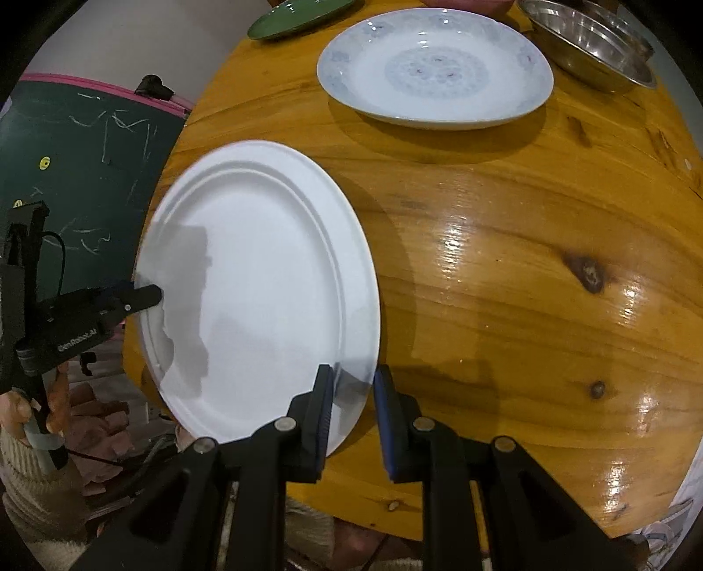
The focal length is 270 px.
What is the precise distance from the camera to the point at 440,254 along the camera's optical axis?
0.472 ft

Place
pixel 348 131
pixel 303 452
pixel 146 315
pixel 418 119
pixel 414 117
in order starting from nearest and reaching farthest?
pixel 303 452 → pixel 418 119 → pixel 414 117 → pixel 348 131 → pixel 146 315

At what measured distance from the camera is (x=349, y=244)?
0.123 metres

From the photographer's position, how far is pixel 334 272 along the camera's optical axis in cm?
13.3

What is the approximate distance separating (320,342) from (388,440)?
7.8cm

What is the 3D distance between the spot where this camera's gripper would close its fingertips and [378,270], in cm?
6.2

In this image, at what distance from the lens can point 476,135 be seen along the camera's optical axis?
140 mm

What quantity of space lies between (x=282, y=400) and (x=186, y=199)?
167 millimetres

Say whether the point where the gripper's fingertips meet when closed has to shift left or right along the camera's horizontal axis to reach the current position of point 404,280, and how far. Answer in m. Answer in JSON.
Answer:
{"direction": "right", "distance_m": 0.028}

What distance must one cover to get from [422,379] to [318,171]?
4.94 inches

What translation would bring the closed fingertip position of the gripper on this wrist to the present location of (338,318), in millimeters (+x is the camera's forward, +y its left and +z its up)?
(5, 8, 29)

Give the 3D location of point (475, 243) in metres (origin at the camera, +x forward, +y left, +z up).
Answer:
(0.138, -0.069, 0.033)

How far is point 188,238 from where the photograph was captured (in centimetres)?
18.2

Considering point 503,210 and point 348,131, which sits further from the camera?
point 348,131

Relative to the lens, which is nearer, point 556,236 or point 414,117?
point 556,236

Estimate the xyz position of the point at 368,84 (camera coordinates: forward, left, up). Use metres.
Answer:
(0.157, -0.012, 0.169)

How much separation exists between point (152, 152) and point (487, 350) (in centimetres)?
67.5

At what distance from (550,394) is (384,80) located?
247mm

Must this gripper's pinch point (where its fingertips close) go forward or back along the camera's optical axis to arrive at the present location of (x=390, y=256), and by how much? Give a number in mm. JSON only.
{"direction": "forward", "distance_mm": 24}

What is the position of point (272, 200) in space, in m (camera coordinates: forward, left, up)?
(0.152, 0.049, 0.063)

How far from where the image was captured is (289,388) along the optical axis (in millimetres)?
153

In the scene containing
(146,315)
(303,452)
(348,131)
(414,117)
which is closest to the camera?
(303,452)

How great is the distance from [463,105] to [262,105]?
0.610 ft

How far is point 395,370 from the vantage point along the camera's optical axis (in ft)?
0.484

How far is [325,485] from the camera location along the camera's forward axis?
0.155 meters

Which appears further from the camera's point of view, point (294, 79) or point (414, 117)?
point (294, 79)

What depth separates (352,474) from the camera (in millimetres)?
150
